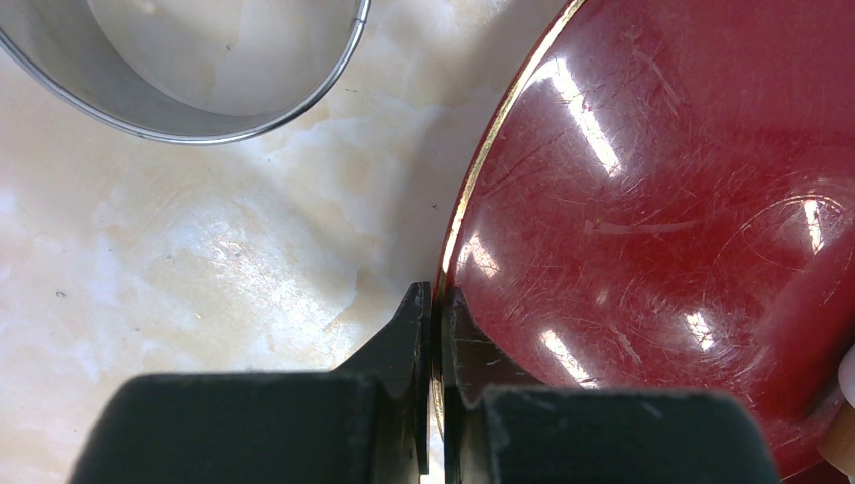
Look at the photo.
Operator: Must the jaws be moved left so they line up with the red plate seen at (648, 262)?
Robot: no
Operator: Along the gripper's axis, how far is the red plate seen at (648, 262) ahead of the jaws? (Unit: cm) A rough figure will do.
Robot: 2
